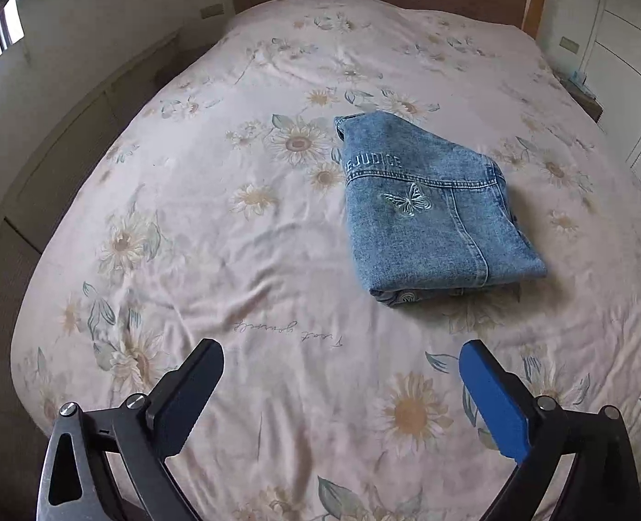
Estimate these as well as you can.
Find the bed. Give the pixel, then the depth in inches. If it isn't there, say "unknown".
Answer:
(246, 271), 14.5in
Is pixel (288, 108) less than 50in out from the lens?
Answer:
Yep
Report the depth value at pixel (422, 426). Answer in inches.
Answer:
9.9in
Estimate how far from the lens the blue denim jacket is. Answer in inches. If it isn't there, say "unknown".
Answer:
13.6in
